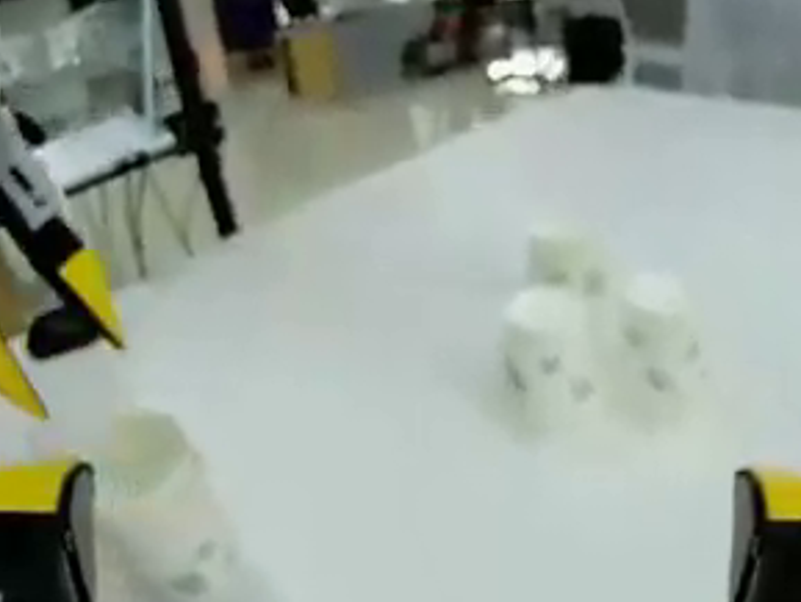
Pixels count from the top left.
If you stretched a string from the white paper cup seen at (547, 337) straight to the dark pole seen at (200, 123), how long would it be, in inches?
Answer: 26.0in
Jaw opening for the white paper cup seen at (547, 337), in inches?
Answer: 2.1in
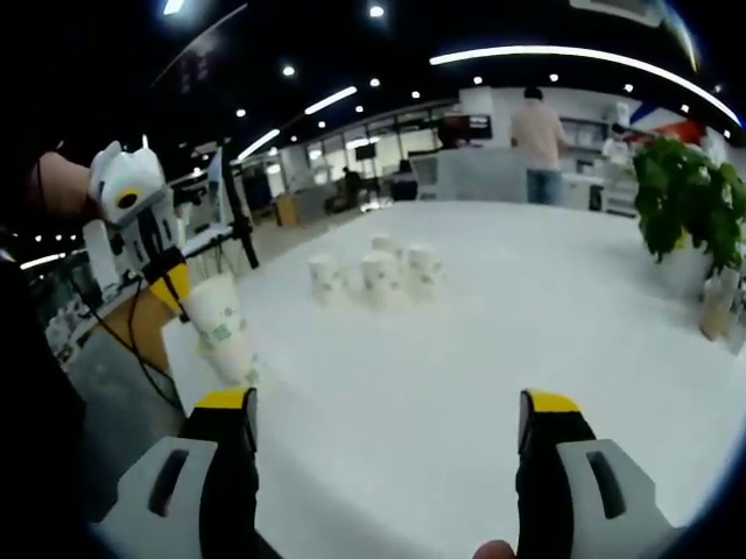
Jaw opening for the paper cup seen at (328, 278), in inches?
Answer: 2.2in
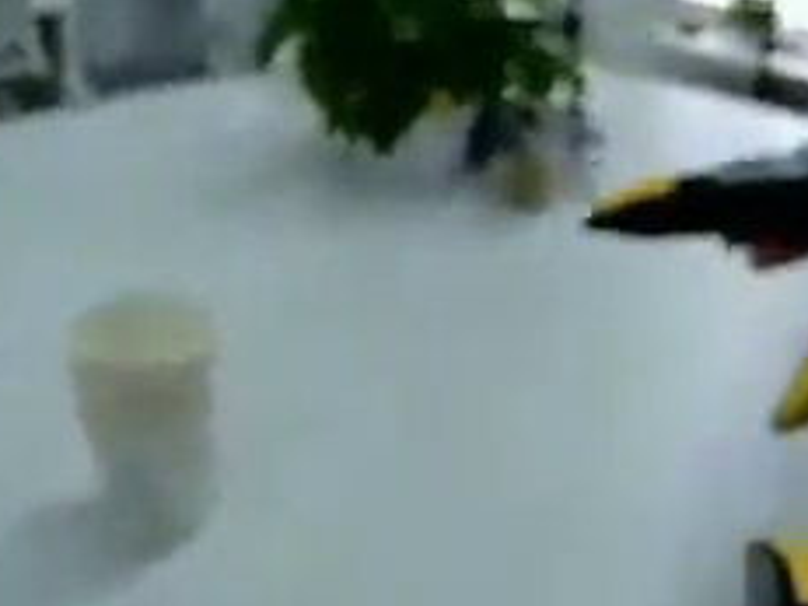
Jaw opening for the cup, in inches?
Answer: 2.5in
